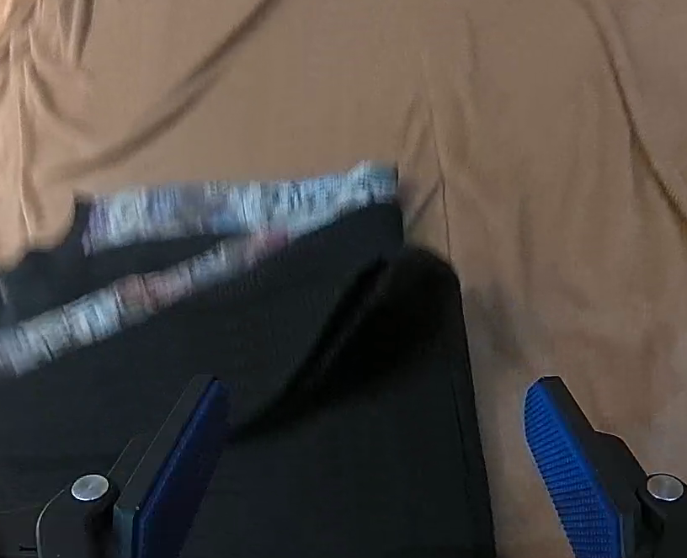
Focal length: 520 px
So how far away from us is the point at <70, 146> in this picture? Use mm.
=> The camera is 373 millimetres from the point at <70, 146>.
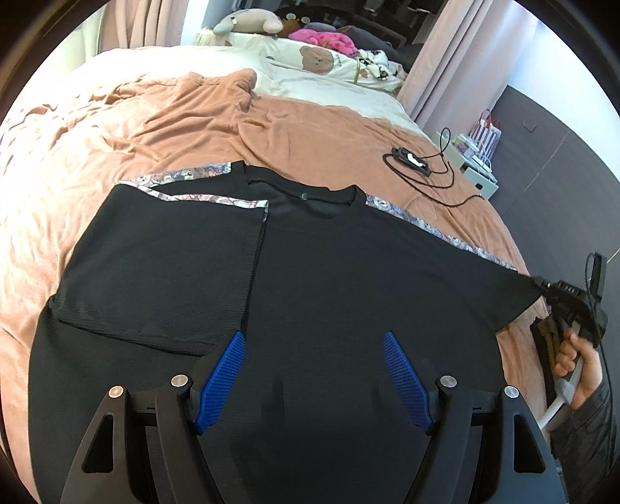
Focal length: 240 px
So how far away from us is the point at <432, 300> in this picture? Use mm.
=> The camera is 272 millimetres from the point at <432, 300>.
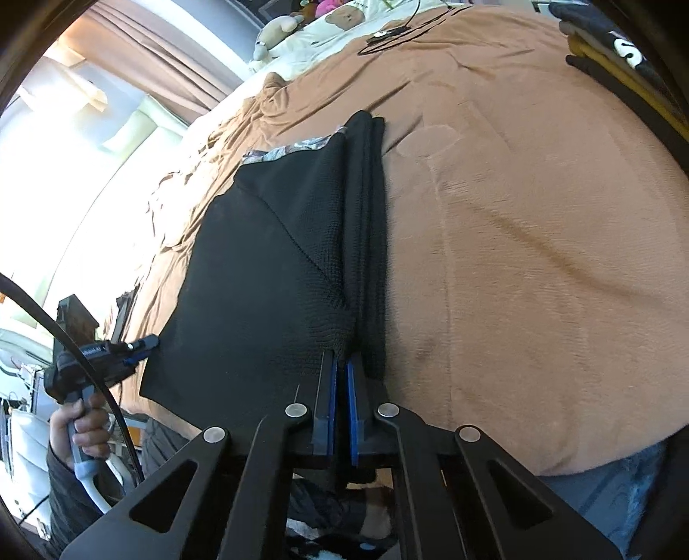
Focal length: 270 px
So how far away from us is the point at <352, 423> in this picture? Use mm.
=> The camera is 80 millimetres from the point at <352, 423>.
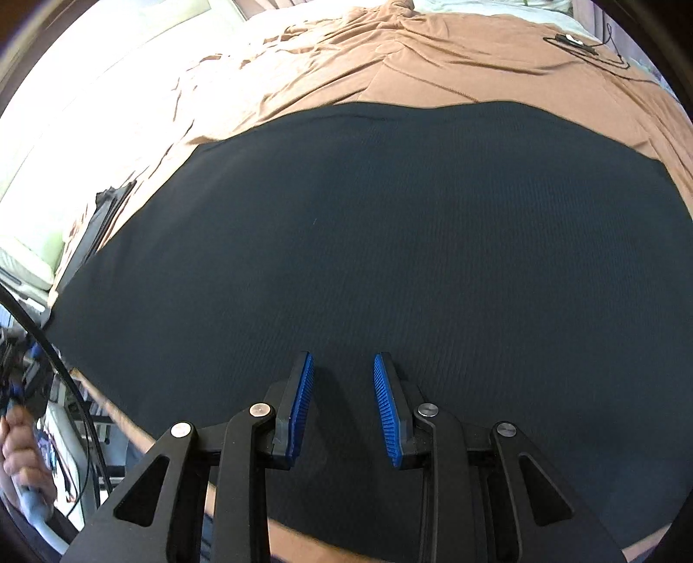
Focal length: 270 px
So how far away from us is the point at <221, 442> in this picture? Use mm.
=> The camera is 69 millimetres from the point at <221, 442>.
